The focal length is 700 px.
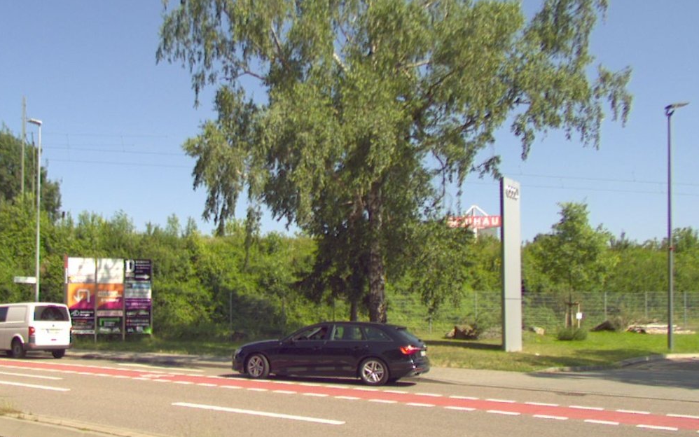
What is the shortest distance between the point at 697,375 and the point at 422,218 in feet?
33.8

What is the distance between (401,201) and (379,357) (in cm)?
1096

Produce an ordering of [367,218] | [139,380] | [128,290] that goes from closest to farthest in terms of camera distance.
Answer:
[139,380] → [367,218] → [128,290]

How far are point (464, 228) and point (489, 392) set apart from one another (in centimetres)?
1132

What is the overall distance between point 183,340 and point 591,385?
19.2 meters

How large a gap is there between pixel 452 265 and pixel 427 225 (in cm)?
316

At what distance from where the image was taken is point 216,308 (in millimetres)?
36543

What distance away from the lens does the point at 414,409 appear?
1145 centimetres

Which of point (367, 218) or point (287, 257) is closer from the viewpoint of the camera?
point (367, 218)

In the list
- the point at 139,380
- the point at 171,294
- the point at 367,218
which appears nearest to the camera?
the point at 139,380

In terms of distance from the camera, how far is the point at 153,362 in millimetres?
22518

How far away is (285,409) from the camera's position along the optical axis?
35.1 feet

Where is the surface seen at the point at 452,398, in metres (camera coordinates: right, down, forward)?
(1.90, 3.31, 13.50)

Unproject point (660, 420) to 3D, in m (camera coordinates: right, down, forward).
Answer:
(4.42, 2.88, 10.96)

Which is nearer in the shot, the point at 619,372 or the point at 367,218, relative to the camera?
the point at 619,372

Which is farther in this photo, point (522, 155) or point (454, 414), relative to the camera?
point (522, 155)

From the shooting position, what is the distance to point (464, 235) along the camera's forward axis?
86.2ft

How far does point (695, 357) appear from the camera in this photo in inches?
1031

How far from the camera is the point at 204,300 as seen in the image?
122 ft

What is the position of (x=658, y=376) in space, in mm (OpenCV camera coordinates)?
(7682, 3960, 19332)

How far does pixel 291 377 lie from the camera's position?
1602cm

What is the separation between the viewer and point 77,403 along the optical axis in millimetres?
10447

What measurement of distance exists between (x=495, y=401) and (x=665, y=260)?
46375mm
